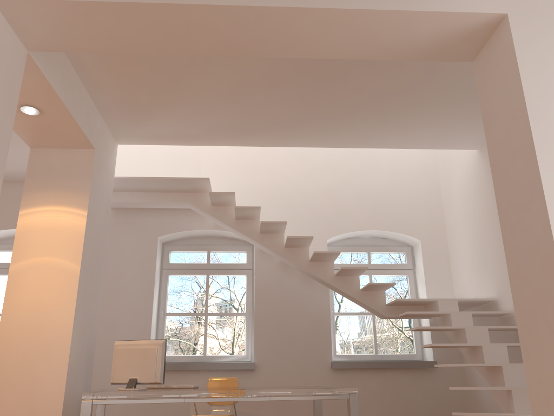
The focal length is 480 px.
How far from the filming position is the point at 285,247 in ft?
19.1

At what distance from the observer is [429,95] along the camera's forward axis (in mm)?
4629

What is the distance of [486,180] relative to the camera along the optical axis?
5.56 metres

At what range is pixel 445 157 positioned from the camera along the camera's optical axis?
6752 mm

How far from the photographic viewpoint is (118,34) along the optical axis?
10.4 ft

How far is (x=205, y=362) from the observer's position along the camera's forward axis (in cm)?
631

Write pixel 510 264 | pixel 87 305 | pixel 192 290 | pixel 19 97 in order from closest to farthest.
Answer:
pixel 510 264, pixel 19 97, pixel 87 305, pixel 192 290

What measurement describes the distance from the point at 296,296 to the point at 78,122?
345cm

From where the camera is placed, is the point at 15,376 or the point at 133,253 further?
the point at 133,253

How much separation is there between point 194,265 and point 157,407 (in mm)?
1868

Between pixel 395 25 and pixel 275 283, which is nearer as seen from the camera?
pixel 395 25

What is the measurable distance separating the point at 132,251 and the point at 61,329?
2257 mm

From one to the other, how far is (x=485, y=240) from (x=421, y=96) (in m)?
2.02

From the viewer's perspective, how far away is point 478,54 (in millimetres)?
3395

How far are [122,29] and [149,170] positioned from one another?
12.5 ft

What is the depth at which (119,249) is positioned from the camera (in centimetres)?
639

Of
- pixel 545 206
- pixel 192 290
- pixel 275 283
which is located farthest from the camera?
pixel 192 290

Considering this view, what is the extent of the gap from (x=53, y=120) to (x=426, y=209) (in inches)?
193

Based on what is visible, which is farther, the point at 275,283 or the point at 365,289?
the point at 275,283

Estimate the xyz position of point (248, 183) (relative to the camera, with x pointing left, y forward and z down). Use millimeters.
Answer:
(402, 6792, -341)

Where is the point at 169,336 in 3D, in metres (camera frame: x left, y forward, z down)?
(1.81, 8.08, 2.15)

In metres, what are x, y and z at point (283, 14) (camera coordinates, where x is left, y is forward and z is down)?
(-0.04, 3.00, -1.21)

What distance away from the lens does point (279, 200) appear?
6733 millimetres
